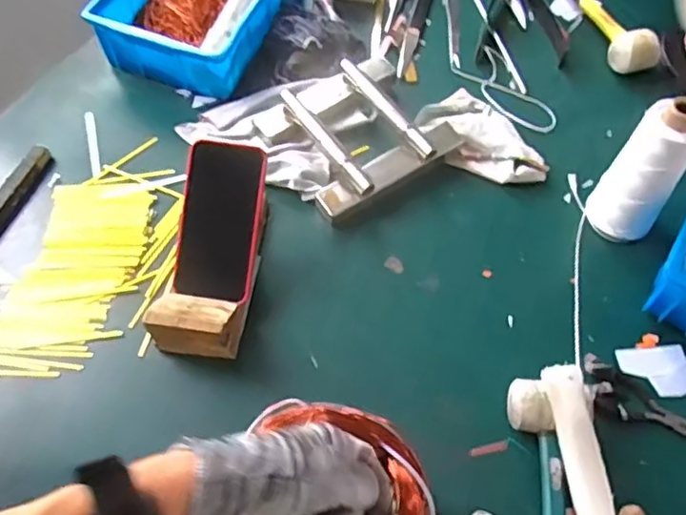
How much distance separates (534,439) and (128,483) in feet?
1.33

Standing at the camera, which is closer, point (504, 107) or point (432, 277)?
point (432, 277)

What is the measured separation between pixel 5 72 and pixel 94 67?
733 mm

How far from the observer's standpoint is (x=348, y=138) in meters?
0.80

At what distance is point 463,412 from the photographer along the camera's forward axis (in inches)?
23.97

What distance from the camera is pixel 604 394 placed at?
614 mm

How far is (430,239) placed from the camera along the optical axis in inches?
28.47

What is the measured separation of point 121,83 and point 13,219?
242 mm

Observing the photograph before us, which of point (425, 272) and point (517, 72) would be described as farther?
point (517, 72)

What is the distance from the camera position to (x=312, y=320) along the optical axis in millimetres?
661

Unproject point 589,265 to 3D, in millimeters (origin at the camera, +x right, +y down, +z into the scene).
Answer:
(274, 9, 695)

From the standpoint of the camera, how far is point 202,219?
0.64m

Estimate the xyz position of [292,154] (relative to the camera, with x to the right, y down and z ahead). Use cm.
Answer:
(-6.3, -12.7, 77.0)

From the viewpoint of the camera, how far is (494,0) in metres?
0.92

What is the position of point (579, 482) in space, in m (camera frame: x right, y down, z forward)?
(0.204, 0.193, 0.537)

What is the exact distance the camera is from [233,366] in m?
0.64

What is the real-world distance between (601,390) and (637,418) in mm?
41

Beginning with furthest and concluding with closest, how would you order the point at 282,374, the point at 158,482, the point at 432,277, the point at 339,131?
1. the point at 339,131
2. the point at 432,277
3. the point at 282,374
4. the point at 158,482

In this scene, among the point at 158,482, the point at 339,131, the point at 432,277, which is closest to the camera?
the point at 158,482

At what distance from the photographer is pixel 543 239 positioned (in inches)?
28.21

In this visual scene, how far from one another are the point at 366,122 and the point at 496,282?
27.0 cm

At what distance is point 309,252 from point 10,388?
1.097ft

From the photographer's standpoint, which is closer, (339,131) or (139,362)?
(139,362)
